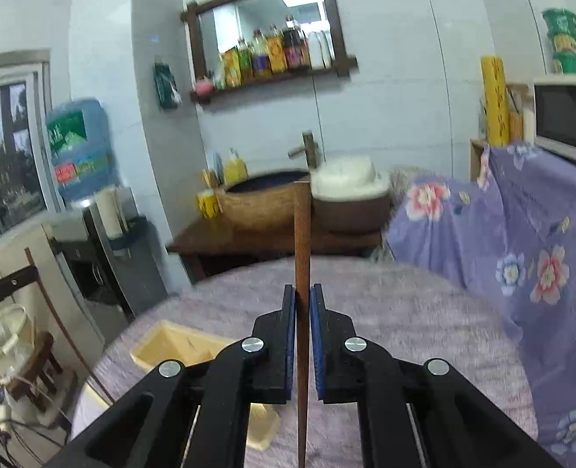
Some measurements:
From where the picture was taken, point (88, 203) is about 79 cm away.
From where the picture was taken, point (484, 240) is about 66 cm away.
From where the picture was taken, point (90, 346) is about 96 cm away.
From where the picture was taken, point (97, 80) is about 80 cm away.
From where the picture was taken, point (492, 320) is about 35 cm away.
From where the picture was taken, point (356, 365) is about 7 cm away.
